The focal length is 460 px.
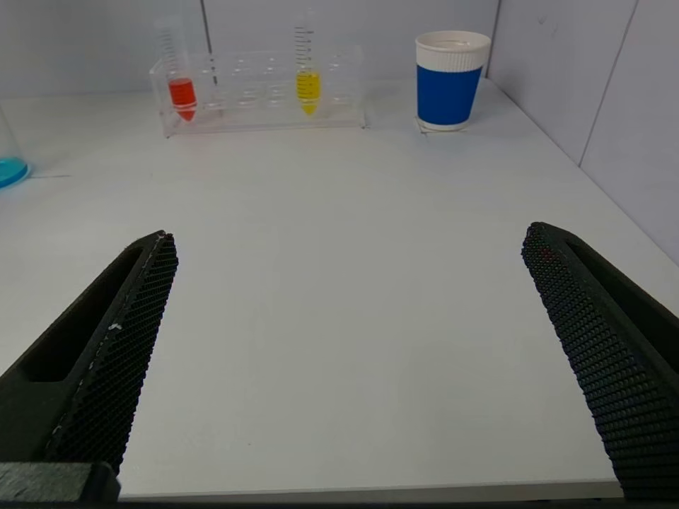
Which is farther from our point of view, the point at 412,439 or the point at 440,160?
the point at 440,160

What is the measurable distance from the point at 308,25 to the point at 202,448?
1.896ft

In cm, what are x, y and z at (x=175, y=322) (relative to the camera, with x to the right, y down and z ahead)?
(-10.7, 4.4, 29.4)

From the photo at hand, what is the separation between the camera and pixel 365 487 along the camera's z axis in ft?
0.687

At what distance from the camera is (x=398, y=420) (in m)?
0.237

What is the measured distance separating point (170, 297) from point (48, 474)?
263 mm

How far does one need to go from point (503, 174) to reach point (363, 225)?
161 mm

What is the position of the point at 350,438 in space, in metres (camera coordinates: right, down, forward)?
(0.005, 0.092, 0.230)

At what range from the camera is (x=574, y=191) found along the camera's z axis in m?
0.423

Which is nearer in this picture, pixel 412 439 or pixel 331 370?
pixel 412 439

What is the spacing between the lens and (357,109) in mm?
556

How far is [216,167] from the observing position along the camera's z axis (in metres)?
0.466

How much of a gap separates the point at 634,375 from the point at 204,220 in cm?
35.2

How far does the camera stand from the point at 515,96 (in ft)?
1.957

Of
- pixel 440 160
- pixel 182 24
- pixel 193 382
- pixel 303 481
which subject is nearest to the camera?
pixel 303 481

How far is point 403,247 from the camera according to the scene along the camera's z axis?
0.356 metres

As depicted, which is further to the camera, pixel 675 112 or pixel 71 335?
pixel 675 112

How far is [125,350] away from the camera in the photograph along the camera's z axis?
0.089 metres

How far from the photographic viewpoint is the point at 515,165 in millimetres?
464

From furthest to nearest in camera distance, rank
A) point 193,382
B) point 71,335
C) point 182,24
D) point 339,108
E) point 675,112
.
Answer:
point 182,24 → point 339,108 → point 675,112 → point 193,382 → point 71,335

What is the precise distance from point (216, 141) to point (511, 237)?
334 millimetres

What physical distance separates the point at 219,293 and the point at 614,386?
0.263 meters

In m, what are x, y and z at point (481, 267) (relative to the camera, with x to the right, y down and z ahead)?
(0.101, 0.009, 0.337)
